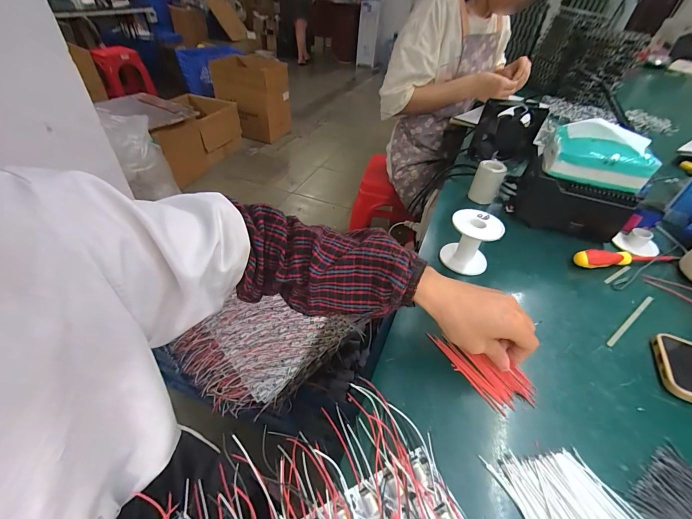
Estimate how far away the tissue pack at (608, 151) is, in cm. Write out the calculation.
Endpoints: (547, 141), (661, 166)
True span ~ 16.5 cm
Span in pixels = sqrt((661 - 547)**2 + (166 - 141)**2) = 117 px
Focal length ~ 310 px
Distance from the camera = focal length * true span / span in pixels = 310 * 16.5 / 117 = 43.7 cm
